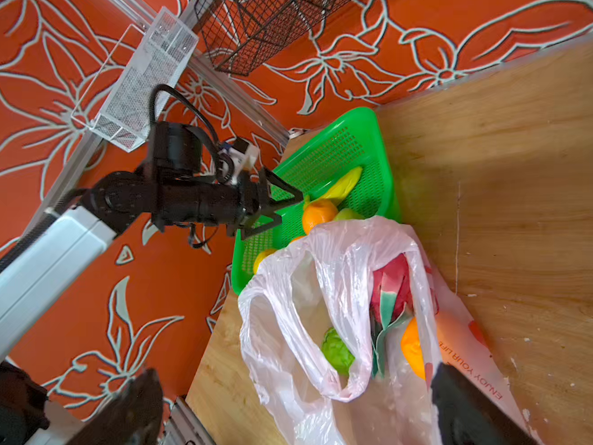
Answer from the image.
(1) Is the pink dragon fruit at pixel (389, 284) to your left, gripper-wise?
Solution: no
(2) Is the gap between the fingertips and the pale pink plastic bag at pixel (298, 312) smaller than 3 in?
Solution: no
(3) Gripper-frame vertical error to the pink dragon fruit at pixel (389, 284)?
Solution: down 16 cm
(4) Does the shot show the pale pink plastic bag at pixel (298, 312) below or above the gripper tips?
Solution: above
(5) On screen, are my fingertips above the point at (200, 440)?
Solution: yes
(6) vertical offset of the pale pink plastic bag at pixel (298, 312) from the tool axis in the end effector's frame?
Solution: down 12 cm
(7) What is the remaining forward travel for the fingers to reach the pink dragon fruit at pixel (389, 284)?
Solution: 24 cm
